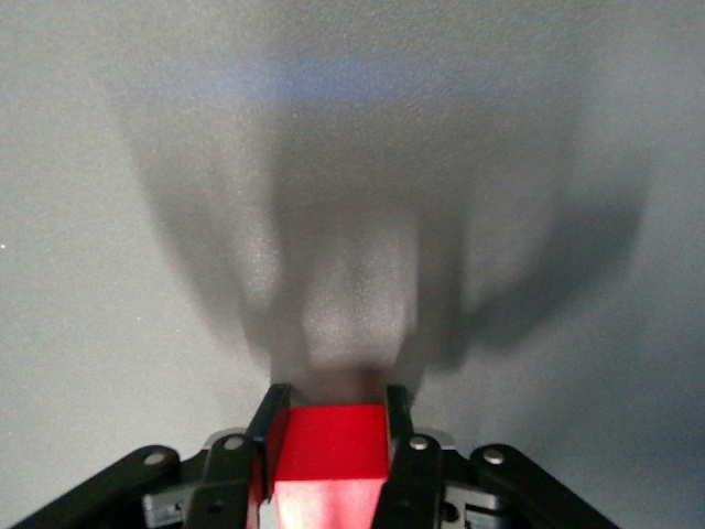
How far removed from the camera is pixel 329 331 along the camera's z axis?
137 millimetres

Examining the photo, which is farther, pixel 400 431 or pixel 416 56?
pixel 400 431

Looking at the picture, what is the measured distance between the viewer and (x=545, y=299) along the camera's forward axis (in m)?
0.13

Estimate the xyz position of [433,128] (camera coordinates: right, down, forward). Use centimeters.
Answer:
(2.0, -3.4, 10.7)

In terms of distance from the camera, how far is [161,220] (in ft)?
0.40

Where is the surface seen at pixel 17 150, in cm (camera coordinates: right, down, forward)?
(-8.9, -3.1, 11.2)

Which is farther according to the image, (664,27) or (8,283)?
(8,283)

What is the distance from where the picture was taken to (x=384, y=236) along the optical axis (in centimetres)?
12.1

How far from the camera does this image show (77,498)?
95mm

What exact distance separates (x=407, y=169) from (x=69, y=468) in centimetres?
18.1

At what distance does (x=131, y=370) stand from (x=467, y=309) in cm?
11.6

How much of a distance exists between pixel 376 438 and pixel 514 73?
11.1 cm

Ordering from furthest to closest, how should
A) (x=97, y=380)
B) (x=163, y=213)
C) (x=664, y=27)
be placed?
(x=97, y=380) > (x=163, y=213) > (x=664, y=27)

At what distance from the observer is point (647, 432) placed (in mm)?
156

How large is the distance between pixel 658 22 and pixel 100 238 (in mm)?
152

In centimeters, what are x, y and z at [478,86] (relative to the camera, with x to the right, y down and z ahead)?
(2.9, -4.3, 10.1)

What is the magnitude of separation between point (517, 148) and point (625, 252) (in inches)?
1.86

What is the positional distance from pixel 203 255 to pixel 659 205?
128 mm

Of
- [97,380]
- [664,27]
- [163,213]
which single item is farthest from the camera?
[97,380]

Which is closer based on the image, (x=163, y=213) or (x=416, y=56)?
(x=416, y=56)

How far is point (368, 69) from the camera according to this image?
0.10m

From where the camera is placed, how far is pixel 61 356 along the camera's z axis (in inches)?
5.69

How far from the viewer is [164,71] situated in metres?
0.10
